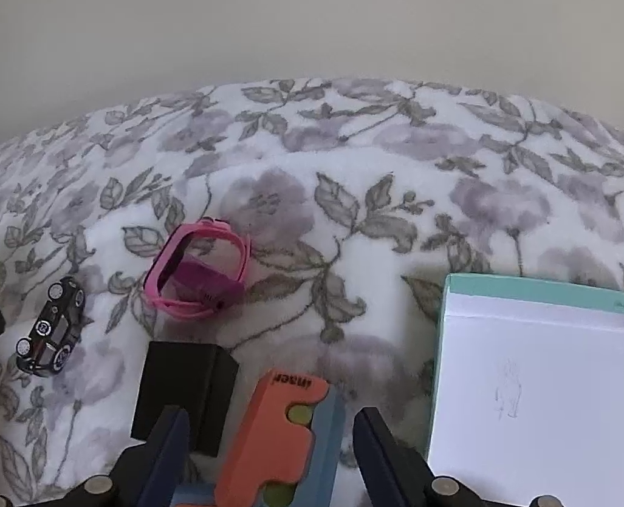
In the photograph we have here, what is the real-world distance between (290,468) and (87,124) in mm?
517

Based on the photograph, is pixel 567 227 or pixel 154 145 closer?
pixel 567 227

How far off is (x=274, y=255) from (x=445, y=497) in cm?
17.9

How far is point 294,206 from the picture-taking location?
0.249m

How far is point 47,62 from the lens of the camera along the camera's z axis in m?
0.425

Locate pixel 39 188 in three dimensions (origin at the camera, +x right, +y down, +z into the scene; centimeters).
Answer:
(-32.7, -9.5, 36.6)

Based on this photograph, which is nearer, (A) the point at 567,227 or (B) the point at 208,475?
(B) the point at 208,475

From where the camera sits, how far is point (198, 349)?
0.166 m

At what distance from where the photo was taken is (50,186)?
1.180ft

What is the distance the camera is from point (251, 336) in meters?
0.198

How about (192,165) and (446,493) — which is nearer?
(446,493)

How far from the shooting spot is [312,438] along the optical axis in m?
0.137

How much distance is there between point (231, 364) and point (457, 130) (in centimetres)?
24.2

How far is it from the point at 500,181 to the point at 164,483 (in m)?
0.257

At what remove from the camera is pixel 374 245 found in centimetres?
22.0

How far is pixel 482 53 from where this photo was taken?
0.958 ft

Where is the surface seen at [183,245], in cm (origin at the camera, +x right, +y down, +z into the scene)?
(-7.5, -0.6, 21.1)
